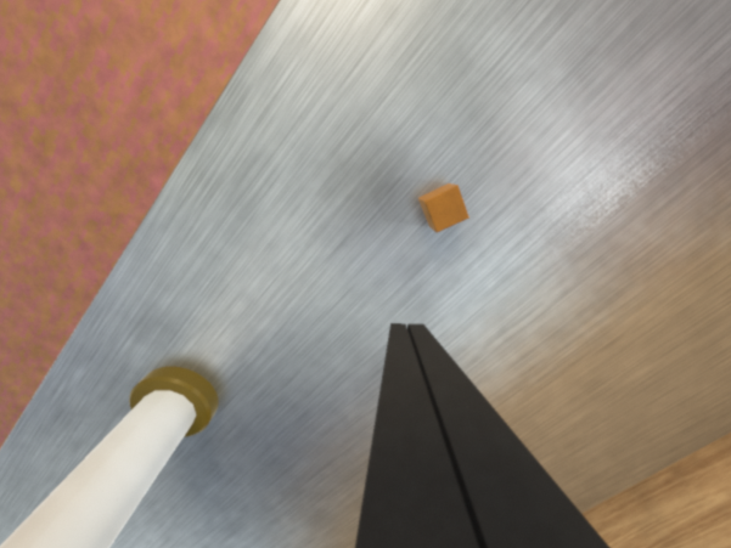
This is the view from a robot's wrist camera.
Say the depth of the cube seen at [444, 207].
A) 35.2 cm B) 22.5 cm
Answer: B) 22.5 cm
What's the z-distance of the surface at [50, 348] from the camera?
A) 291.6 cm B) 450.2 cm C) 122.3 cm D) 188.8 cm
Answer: C) 122.3 cm
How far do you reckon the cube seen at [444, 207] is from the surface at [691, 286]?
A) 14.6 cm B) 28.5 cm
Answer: B) 28.5 cm
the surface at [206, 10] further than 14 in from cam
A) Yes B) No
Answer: A) Yes
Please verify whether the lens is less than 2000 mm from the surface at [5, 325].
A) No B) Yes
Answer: B) Yes
